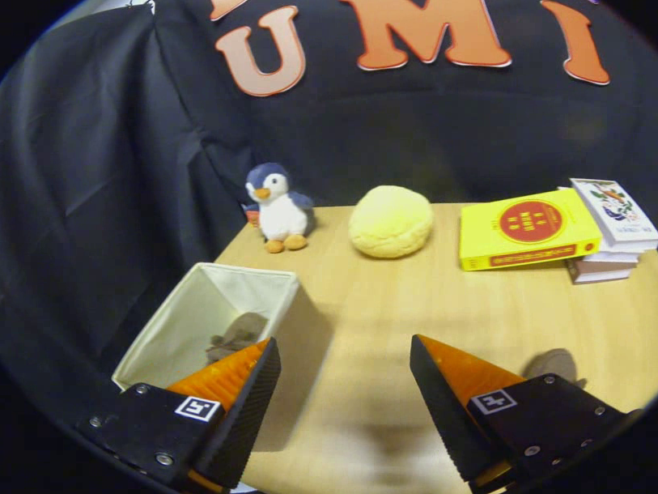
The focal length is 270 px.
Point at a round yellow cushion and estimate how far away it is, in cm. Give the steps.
Location: (391, 221)
Endpoints: (348, 222), (433, 222)
Apparent span = 433 - 348 = 85 px
Actual span: about 16.0 cm
Distance = focal length * actual span / apparent span = 270 * 16.0 / 85 = 50.8 cm
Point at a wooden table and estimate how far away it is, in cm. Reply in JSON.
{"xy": [384, 313], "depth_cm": 42.0}
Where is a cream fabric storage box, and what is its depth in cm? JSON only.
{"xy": [197, 321], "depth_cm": 37.0}
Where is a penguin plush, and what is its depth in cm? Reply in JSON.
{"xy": [278, 210], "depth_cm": 58.5}
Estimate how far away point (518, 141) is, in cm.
50.0
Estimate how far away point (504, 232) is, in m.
0.42
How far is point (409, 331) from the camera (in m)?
0.38
